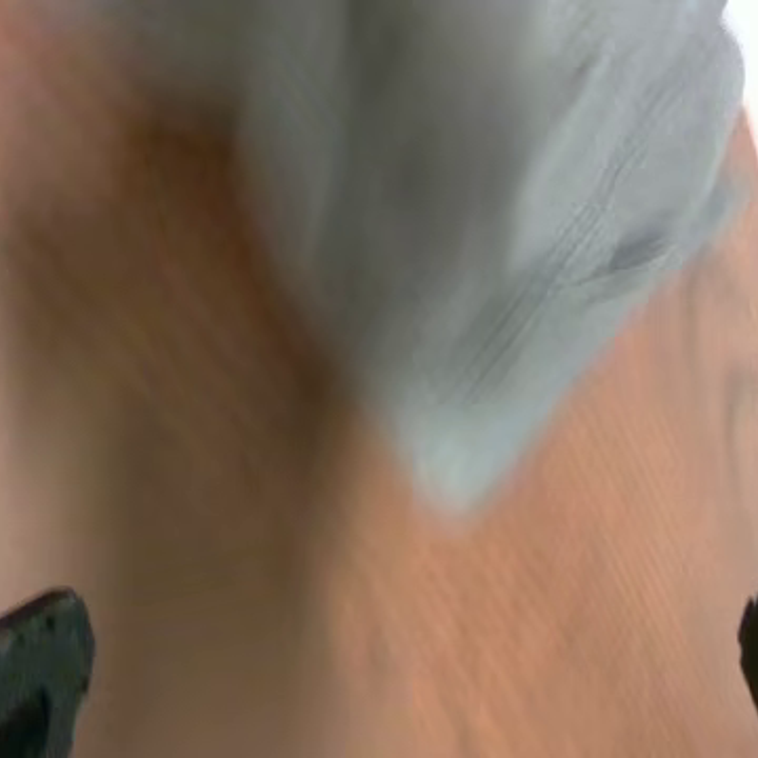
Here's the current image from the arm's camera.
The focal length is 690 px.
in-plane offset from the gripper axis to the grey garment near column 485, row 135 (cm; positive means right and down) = 2, -5
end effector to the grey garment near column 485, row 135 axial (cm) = 17
